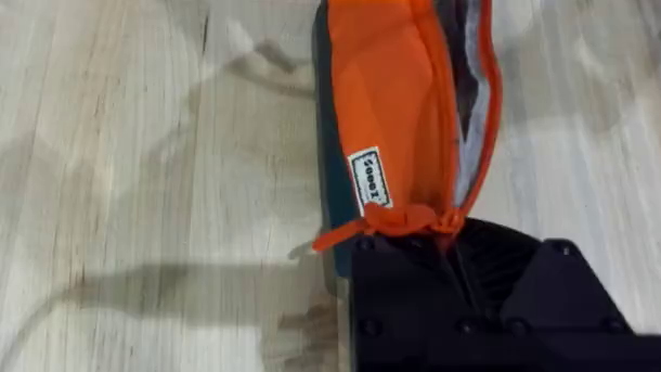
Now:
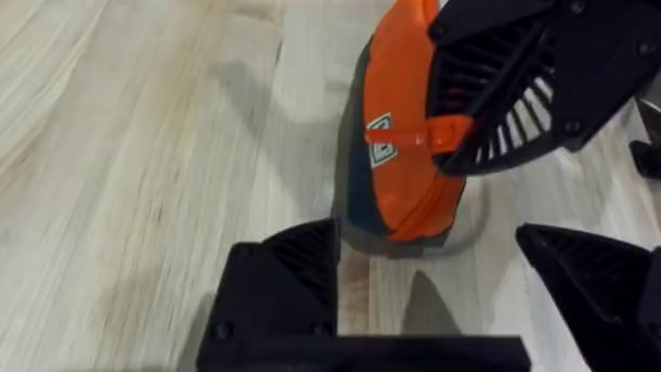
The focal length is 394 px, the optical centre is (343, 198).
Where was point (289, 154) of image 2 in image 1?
[232, 171]
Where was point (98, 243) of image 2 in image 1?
[15, 325]
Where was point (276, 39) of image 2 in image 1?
[201, 15]
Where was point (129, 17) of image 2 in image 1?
[6, 21]
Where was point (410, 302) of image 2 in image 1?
hidden
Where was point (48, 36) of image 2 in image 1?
out of view
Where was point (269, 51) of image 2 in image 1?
[193, 34]
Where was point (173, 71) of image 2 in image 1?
[74, 86]
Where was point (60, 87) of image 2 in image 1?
out of view
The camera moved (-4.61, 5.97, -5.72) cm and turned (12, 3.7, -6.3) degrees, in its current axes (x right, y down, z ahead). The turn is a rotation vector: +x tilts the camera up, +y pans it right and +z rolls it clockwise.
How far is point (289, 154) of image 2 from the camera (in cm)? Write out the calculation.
In image 1: (232, 171)
Lens distortion: small
Corrected for the turn = (232, 171) rotated by (-12, -3.7, 6.3) degrees = (203, 240)
Disparity in x = 203 - 289 = -86 px
Pixels from centre = 203 - 343 = -140 px
Depth = (focal length × move right - pixels from centre × move ahead) / disparity = (394 × (-4.61) - (-140) × (-5.72)) / (-86) = (-1816.34 - 800.8) / (-86) = -2617.14 / (-86) = 30.4 cm
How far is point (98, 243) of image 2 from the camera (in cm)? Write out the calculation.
In image 1: (15, 325)
Lens distortion: small
Corrected for the turn = (15, 325) rotated by (-12, -3.7, 6.3) degrees = (-83, 390)
Disparity in x = -83 - 98 = -181 px
Pixels from centre = -83 - 343 = -426 px
Depth = (focal length × move right - pixels from centre × move ahead) / disparity = (394 × (-4.61) - (-426) × (-5.72)) / (-181) = (-1816.34 - 2436.72) / (-181) = -4253.06 / (-181) = 23.5 cm
